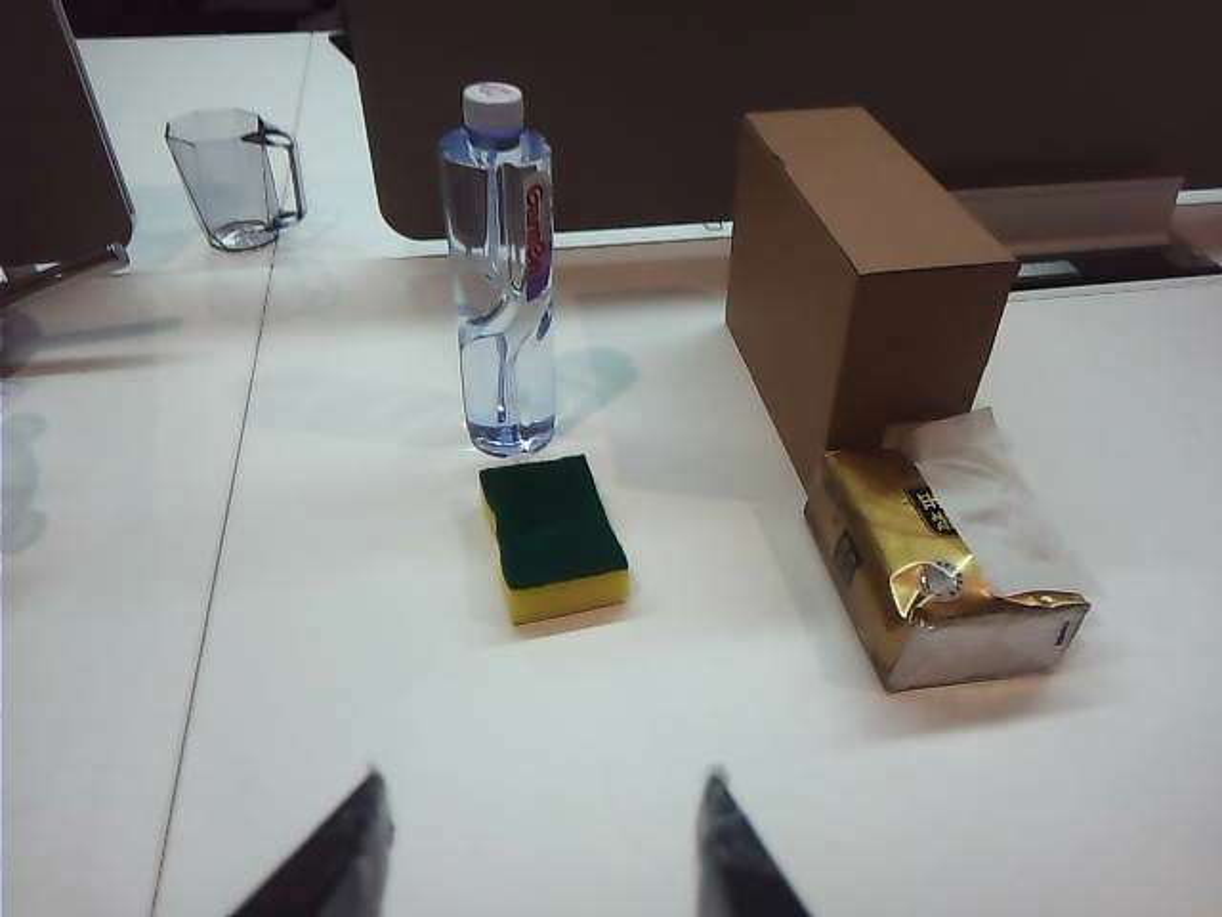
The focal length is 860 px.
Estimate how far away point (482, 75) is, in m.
0.706
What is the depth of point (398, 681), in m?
0.458
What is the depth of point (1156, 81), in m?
0.829
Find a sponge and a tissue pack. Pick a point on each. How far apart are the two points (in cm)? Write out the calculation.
Sponge: pixel (562, 554), depth ≈ 49.2 cm
Tissue pack: pixel (930, 621), depth ≈ 43.2 cm
Gap in the image plane ≈ 19.0 cm
Depth gap = 49.2 − 43.2 = 6.0 cm
Total distance = √(gap in the image plane² + depth gap²) = √(19.0² + 6.0²) = 19.9 cm
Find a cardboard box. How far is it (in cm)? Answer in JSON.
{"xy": [867, 285], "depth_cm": 46.1}
